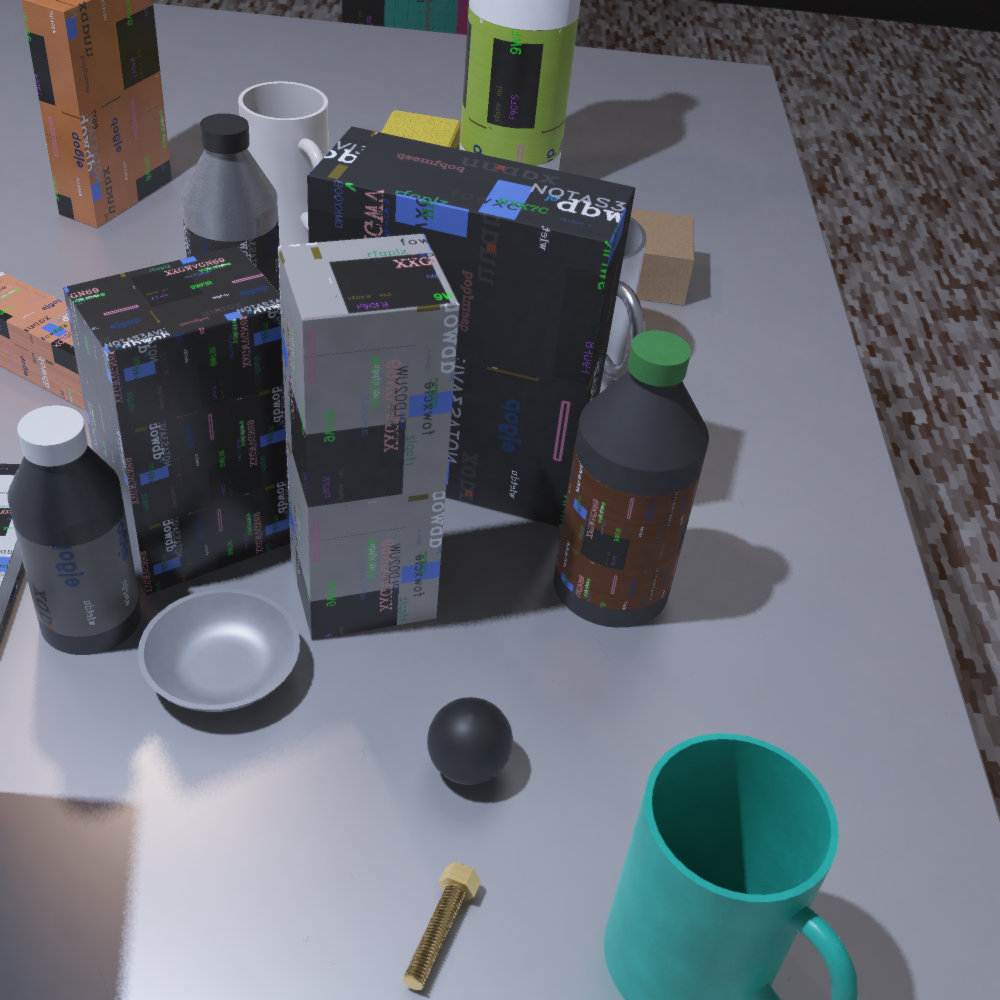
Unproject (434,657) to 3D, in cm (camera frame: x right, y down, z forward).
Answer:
(-3.6, 8.7, 67.2)

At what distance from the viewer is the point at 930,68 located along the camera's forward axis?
11.363ft

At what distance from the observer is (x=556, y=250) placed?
63.3 centimetres

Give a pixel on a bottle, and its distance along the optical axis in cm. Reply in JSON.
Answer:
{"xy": [73, 536], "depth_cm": 59.6}

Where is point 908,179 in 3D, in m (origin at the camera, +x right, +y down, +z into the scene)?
(0.983, -0.771, 2.935)

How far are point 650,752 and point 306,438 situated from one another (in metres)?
0.24

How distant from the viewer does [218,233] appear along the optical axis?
785mm

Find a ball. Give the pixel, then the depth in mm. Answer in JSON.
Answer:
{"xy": [470, 740], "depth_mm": 586}

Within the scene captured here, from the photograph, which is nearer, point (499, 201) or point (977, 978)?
point (977, 978)

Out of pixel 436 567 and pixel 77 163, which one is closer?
pixel 436 567

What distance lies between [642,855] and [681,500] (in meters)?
0.22

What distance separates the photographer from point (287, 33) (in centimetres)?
128.2

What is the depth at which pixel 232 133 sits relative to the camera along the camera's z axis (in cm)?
75.9

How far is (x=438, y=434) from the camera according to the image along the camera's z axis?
0.60 m

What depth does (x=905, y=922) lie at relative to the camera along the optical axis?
1.893ft

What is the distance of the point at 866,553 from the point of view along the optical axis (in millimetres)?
764

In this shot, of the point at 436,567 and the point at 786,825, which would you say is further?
the point at 436,567

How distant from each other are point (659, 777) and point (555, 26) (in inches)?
25.92

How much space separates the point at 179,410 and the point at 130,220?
16.76 inches
